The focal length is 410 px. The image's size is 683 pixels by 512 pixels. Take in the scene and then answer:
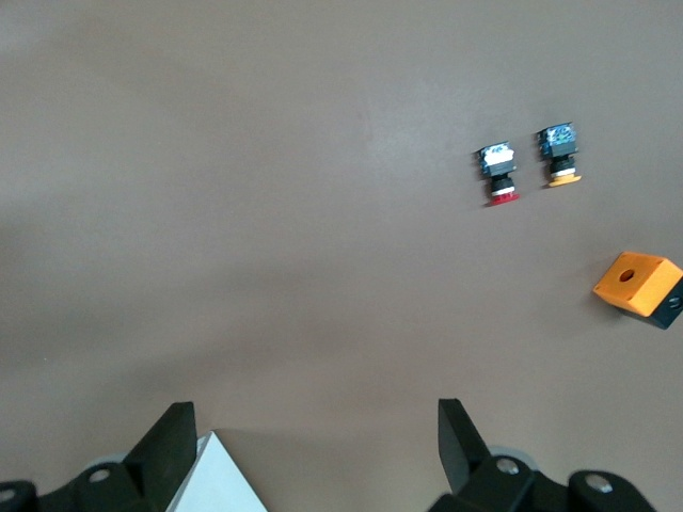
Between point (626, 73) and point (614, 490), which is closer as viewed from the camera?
point (614, 490)

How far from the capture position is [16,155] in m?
0.53

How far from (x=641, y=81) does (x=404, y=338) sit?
0.48 meters

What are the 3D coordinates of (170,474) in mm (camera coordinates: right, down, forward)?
(-54, 67, 127)

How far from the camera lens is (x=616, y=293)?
1.798ft

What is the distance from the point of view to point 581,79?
0.55 meters

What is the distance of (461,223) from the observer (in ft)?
1.87

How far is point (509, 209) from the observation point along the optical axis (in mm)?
570

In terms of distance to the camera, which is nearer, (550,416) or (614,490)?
(614,490)

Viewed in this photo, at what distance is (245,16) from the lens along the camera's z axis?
0.52 meters

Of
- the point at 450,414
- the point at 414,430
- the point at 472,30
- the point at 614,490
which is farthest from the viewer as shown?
the point at 414,430

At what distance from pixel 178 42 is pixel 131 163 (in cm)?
16.7

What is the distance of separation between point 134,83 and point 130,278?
257mm

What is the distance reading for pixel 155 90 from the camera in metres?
0.53

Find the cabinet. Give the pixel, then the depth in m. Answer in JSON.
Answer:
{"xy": [219, 480], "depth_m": 0.536}

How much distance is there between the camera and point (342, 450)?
60.8 cm

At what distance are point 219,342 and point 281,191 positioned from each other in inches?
9.00

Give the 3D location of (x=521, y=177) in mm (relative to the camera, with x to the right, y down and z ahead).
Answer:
(243, -110, 565)
